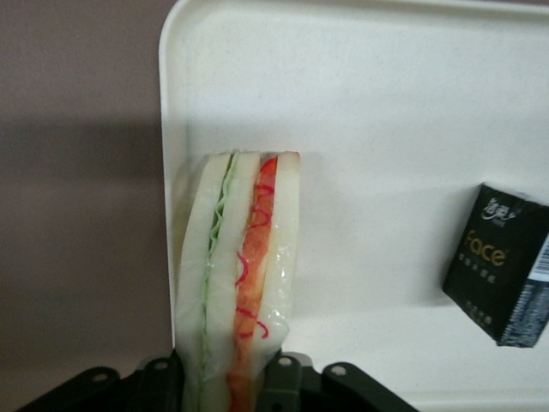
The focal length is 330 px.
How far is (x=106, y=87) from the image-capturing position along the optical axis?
17.1 centimetres

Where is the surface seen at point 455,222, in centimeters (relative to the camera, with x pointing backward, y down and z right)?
(-20.7, 0.8, 11.2)

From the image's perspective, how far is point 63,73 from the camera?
168 millimetres

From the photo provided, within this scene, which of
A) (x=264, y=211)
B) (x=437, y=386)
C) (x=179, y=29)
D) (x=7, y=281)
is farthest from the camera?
(x=437, y=386)

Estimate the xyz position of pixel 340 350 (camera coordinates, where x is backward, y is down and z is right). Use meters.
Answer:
(-0.229, 0.097, 0.044)

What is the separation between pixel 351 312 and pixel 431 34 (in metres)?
0.17

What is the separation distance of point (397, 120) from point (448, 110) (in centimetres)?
2.9

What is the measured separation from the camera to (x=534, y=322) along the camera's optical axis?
16.6cm

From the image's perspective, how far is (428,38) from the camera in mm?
175

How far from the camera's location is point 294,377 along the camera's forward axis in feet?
0.33

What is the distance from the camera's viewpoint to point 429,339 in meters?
0.23

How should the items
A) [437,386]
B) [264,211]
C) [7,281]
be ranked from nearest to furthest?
[264,211] → [7,281] → [437,386]

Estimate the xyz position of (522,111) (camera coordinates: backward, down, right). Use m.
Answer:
(-0.190, -0.057, 0.141)

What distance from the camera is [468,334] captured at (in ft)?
0.77

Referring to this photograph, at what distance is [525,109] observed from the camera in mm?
190

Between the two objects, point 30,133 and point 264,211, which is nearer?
point 264,211

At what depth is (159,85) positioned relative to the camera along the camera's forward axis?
173 millimetres

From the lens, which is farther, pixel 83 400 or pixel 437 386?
pixel 437 386

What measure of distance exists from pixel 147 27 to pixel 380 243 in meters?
0.18

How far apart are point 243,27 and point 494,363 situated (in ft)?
0.93

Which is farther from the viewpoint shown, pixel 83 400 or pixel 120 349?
pixel 120 349

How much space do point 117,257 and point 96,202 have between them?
3.6 cm

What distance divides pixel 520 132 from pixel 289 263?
0.550 feet
